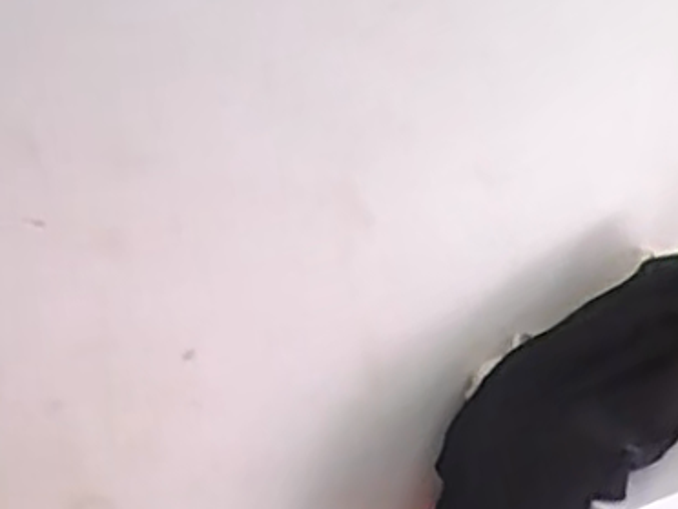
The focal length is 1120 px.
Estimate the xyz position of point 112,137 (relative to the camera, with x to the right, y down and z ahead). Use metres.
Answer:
(-0.155, -0.080, 0.760)

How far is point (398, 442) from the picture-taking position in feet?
3.913

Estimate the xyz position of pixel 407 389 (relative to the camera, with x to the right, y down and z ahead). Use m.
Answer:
(0.071, 0.141, 1.180)

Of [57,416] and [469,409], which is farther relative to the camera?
[469,409]

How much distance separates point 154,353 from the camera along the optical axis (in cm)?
91.7

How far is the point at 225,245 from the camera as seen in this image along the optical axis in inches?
35.82

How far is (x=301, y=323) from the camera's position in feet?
3.419

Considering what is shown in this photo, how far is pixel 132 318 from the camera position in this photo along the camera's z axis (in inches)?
34.87

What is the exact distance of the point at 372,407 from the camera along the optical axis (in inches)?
45.28

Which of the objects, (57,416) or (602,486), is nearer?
(57,416)

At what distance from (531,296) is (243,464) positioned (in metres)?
0.387

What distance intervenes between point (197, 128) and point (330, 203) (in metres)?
0.258

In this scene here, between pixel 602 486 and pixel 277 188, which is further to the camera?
pixel 602 486

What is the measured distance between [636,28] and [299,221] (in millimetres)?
562

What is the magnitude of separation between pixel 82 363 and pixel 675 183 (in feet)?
2.765

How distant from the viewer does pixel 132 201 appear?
827mm

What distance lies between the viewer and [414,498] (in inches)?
49.04

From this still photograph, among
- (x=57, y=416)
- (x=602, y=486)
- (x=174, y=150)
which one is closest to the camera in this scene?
(x=174, y=150)

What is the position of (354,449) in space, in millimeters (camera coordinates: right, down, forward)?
(16, 201, 1162)

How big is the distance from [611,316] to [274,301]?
388 mm

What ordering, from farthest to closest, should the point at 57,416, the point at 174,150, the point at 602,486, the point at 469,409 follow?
1. the point at 469,409
2. the point at 602,486
3. the point at 57,416
4. the point at 174,150

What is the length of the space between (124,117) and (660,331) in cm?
68.8

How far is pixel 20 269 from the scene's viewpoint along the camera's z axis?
0.795 meters
